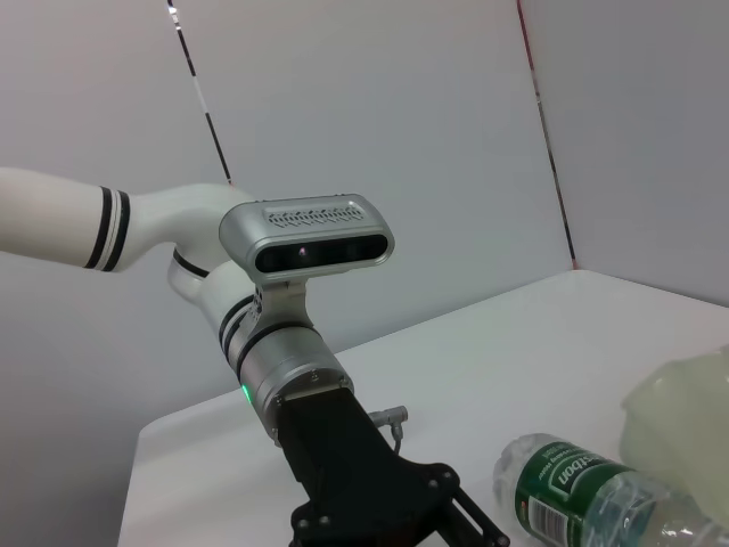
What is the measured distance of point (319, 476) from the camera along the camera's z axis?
1.107 ft

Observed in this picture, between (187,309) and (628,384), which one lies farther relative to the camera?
(187,309)

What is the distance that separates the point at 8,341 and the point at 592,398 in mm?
647

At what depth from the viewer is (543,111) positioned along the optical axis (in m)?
0.885

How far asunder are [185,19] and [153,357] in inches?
15.68

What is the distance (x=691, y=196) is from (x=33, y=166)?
2.294ft

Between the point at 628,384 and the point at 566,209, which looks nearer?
the point at 628,384

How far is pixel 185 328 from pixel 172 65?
0.311m

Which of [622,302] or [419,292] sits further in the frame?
[419,292]

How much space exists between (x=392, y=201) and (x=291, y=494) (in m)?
0.419

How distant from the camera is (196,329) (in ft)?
2.815

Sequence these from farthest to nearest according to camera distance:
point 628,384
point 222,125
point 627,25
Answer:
point 222,125, point 627,25, point 628,384

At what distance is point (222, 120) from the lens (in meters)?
0.810

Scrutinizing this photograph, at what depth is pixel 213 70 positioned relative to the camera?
2.612 ft

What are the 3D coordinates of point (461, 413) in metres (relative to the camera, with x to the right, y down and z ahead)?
(0.081, 0.125, 0.627)

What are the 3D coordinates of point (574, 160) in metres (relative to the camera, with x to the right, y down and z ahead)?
(0.251, -0.143, 0.858)

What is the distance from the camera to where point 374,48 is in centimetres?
82.9

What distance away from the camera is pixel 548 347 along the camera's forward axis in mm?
715

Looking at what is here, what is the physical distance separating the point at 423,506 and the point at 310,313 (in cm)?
58.4

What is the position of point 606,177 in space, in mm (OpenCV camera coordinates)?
(273, -114, 809)

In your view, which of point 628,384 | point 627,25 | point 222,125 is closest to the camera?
point 628,384

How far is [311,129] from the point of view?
833mm

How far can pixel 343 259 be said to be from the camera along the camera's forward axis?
1.267 ft
